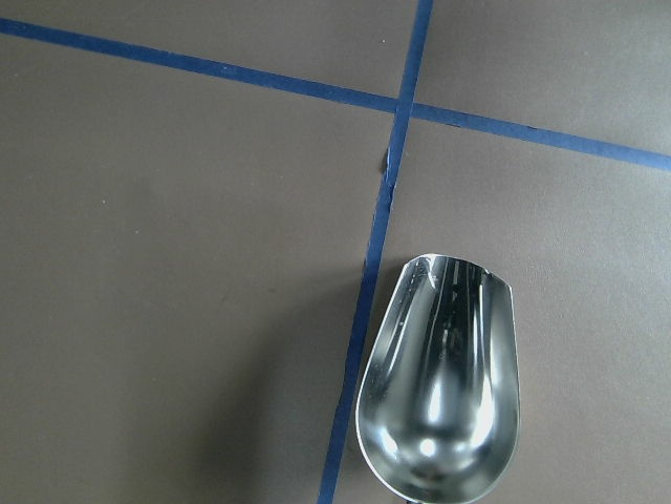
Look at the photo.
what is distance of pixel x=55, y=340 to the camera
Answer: 31.9 centimetres.
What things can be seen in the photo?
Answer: A shiny metal scoop and blue lines on a brownish-grey surface are in view.
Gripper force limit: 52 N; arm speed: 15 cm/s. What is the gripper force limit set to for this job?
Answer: The gripper force limit is set to 52 N.
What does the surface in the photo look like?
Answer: It is a flat brownish-grey surface crossed by blue lines.
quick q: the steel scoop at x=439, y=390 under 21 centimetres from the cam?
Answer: No.
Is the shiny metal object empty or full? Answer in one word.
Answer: Empty
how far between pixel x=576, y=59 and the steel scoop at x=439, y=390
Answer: 24.0 centimetres.
